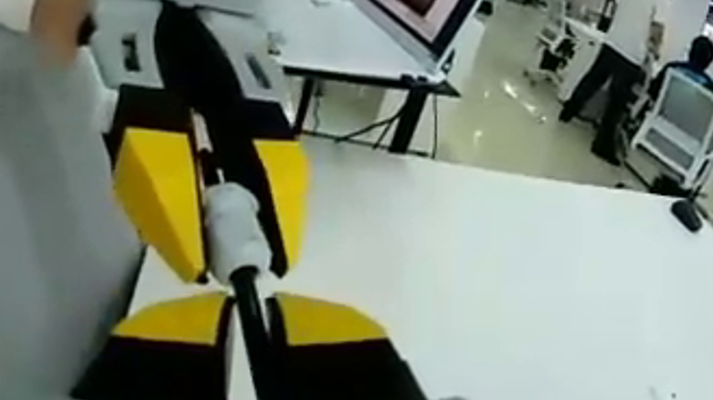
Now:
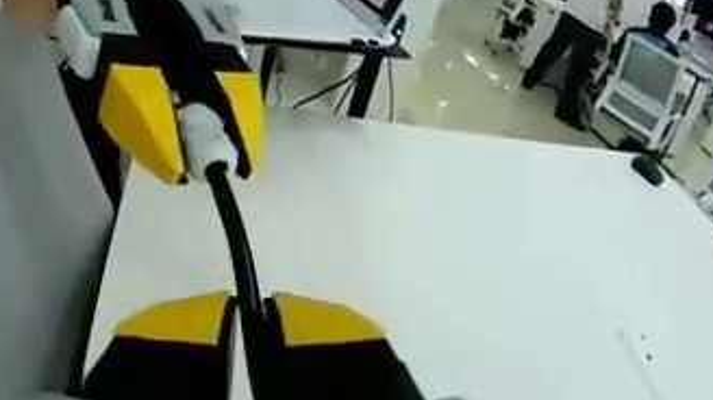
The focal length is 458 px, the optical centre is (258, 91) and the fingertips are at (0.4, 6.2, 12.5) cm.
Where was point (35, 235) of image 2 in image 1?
[57, 270]
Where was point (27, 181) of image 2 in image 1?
[51, 214]
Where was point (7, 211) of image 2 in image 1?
[28, 246]
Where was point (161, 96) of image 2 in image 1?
[185, 172]
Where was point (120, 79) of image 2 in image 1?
[136, 146]
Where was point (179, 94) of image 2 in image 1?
[208, 165]
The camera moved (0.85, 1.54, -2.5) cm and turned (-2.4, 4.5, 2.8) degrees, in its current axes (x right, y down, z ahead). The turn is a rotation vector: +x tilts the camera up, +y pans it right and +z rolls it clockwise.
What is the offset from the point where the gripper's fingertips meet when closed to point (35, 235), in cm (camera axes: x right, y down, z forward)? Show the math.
In image 1: (57, 270)
Lens distortion: too large to triangulate
Estimated depth ≈ 31.6 cm
Right of the camera ≈ -17.4 cm
Down from the camera ≈ 11.3 cm
From the fingertips = (right, down, depth) − fingertips = (-17.4, 11.3, 31.6) − (0.4, 6.2, 12.5) = (-17.8, 5.1, 19.1) cm
Would the fingertips close on that exact spot? no
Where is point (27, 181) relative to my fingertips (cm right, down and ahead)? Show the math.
In image 1: (51, 214)
Lens distortion: too large to triangulate
Estimated depth ≈ 32.1 cm
Right of the camera ≈ -18.1 cm
Down from the camera ≈ 7.1 cm
From the fingertips = (right, down, depth) − fingertips = (-18.1, 7.1, 32.1) − (0.4, 6.2, 12.5) = (-18.5, 0.9, 19.6) cm
Would the fingertips close on that exact spot? no
